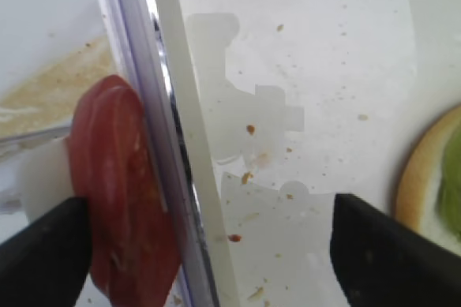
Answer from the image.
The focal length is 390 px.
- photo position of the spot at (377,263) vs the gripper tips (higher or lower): lower
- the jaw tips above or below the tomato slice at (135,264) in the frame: above
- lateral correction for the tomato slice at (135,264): left 1 inch
